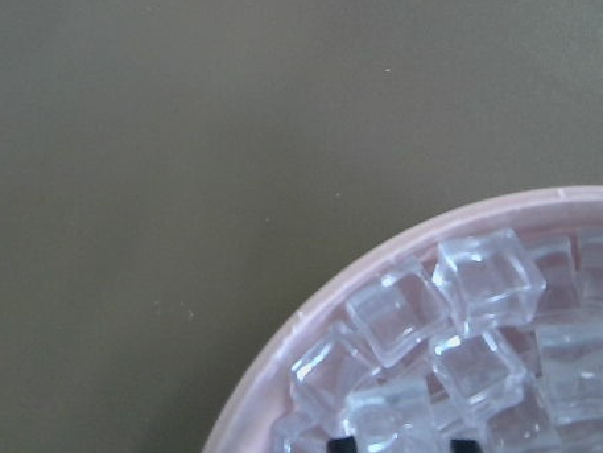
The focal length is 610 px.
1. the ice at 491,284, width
Around 31 mm
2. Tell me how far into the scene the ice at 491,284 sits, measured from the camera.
Around 184 mm
